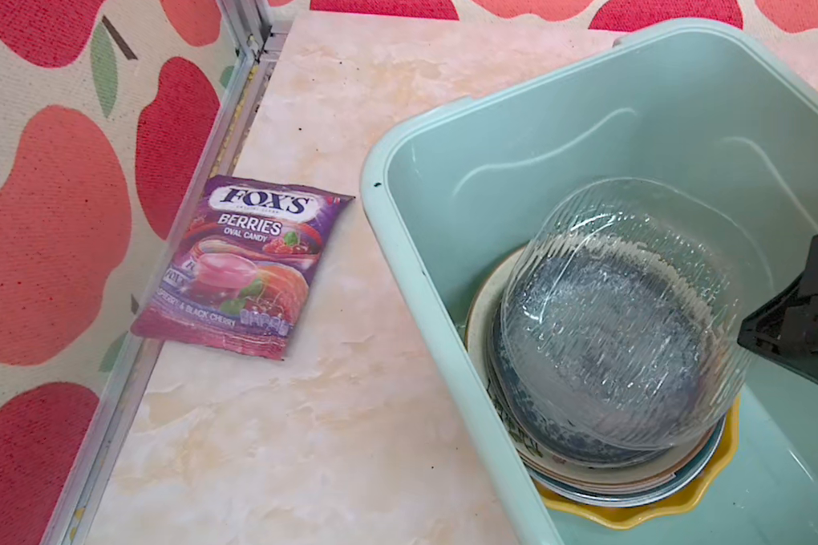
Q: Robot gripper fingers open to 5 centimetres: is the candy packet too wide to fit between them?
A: Yes
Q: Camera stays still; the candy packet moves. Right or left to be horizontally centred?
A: right
